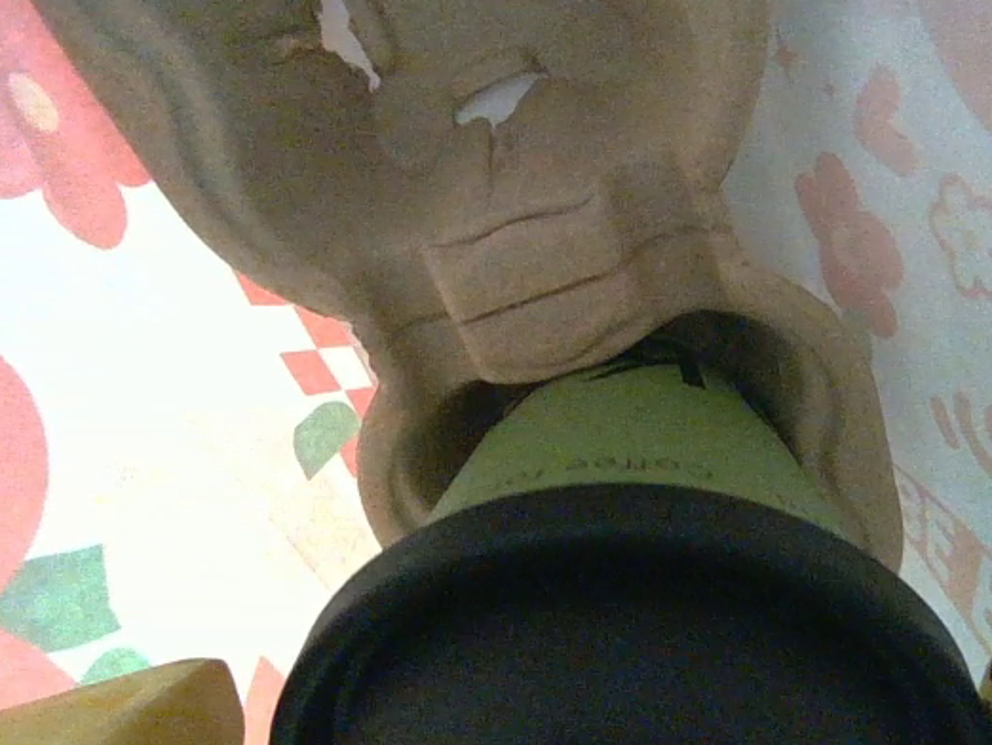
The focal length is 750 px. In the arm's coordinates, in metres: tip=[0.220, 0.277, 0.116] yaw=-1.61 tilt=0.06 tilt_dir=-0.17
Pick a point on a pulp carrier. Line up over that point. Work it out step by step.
Pulp carrier: at (512, 185)
Spot straight below the gripper: (600, 391)
Gap right in the image ≈ -0.016 m
Gap up in the image ≈ 0.054 m
Image right, in the arm's axes = (cos(yaw), sin(yaw)) = (cos(-1.61), sin(-1.61)) = (-0.039, -0.999)
Image up, in the arm's axes = (-sin(yaw), cos(yaw)) = (0.999, -0.039)
Move = gap right × image right + gap up × image up = -0.016 × (-0.039, -0.999) + 0.054 × (0.999, -0.039) = (0.055, 0.014) m
New position = tip + move = (0.220, 0.277) + (0.055, 0.014) = (0.275, 0.291) m
Distance to move = √(0.055² + 0.014²) = 0.057 m
Lined up before the move (within 0.02 m)? 0.057 ≥ 0.02, so no
